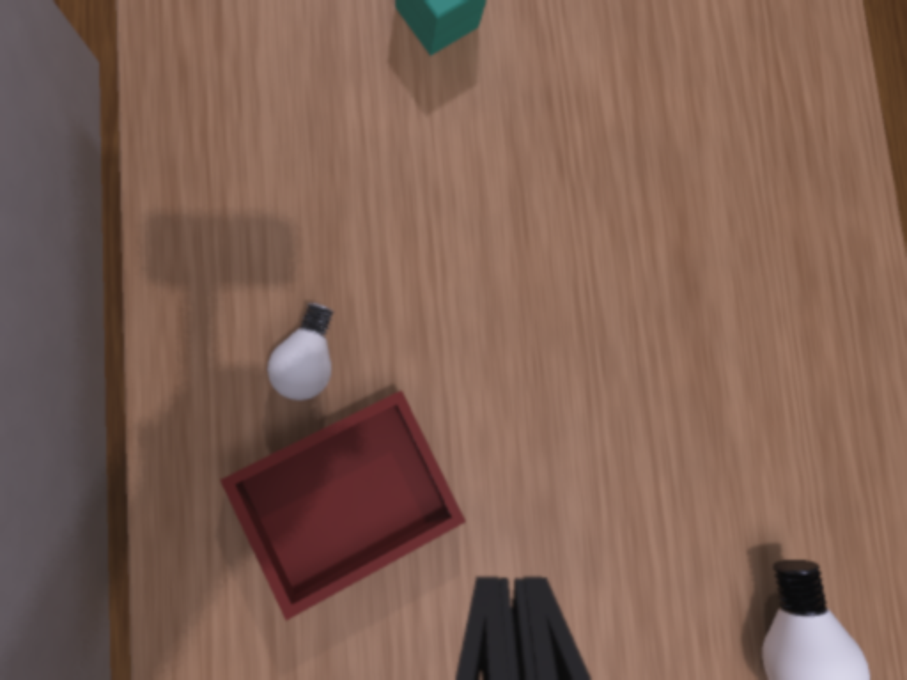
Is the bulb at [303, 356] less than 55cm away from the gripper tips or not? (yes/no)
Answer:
Yes.
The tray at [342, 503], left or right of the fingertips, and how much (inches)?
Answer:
left: 2.9
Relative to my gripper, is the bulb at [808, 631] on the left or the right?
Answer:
right
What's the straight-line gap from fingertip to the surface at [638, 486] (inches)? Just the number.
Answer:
12.5
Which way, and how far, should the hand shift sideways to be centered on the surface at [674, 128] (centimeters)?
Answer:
right: 14.8
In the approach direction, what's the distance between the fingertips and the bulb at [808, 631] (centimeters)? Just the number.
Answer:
16.2
